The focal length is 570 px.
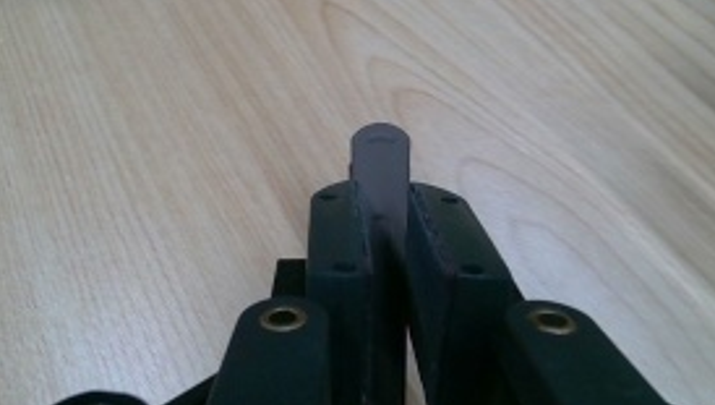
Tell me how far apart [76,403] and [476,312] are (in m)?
0.049

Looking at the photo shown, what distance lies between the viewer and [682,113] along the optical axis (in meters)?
0.151

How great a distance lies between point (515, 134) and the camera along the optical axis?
0.492ft

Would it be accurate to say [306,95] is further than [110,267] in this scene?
Yes

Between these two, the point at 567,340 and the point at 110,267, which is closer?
the point at 567,340

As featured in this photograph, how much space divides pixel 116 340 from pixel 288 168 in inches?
2.30

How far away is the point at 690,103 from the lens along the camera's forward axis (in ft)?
0.501

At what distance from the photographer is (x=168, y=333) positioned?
12.4 cm

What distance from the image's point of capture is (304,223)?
0.453ft

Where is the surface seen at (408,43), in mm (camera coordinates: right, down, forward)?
(15, -48, 172)

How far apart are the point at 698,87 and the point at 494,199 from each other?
68 millimetres

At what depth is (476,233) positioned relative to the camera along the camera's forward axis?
3.34 inches

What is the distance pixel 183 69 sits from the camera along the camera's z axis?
0.171 meters

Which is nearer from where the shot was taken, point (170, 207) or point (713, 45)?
point (170, 207)

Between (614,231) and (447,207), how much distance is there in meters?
0.060

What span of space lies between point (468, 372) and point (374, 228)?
0.030 metres

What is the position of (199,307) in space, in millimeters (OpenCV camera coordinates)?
(-36, 24, 127)

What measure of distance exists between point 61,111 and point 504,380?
0.489ft

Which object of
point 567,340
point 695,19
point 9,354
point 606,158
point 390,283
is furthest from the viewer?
point 695,19

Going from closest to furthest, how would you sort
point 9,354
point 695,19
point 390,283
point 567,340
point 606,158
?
1. point 567,340
2. point 390,283
3. point 9,354
4. point 606,158
5. point 695,19

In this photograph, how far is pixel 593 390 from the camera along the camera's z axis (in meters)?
0.059

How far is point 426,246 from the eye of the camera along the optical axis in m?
0.084

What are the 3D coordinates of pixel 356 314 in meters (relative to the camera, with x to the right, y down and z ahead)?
(0.000, 0.015, 0.076)
